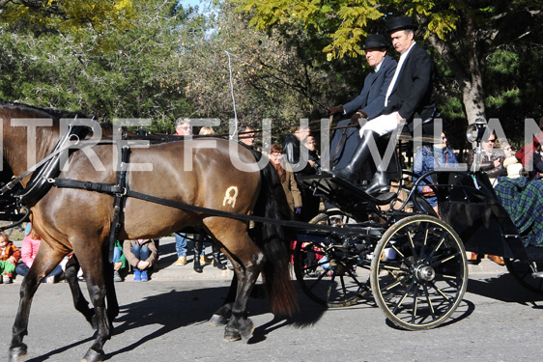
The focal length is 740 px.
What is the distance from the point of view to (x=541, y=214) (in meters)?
6.72

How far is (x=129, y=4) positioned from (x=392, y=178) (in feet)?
21.2

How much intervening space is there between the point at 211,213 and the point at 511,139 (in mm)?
19659

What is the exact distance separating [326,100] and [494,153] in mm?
16088

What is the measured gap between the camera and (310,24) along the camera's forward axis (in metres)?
13.5

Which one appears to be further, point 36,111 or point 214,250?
point 214,250

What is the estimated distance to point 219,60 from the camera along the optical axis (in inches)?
1111

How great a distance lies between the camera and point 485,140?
7530mm

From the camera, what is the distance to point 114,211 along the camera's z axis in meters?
5.80

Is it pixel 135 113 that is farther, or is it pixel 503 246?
pixel 135 113

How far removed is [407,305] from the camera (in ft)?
21.5

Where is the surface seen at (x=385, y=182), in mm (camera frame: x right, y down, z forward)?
(974, 16, 6314)

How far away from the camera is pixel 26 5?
11.9 metres

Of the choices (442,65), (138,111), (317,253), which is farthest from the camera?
(138,111)

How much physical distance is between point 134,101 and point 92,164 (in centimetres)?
1812

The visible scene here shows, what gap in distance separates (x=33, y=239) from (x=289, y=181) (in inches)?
144

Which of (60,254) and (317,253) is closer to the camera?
(60,254)

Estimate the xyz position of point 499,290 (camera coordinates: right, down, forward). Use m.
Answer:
(2.46, 1.18, 7.98)

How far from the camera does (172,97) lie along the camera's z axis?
2590 centimetres

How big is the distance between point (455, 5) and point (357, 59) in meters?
5.53

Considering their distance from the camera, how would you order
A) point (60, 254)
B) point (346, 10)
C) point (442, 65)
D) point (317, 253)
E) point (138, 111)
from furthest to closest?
point (138, 111) → point (442, 65) → point (346, 10) → point (317, 253) → point (60, 254)

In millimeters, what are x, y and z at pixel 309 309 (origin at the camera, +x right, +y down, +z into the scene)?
(372, 1246, 7235)

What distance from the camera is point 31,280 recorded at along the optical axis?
580 centimetres
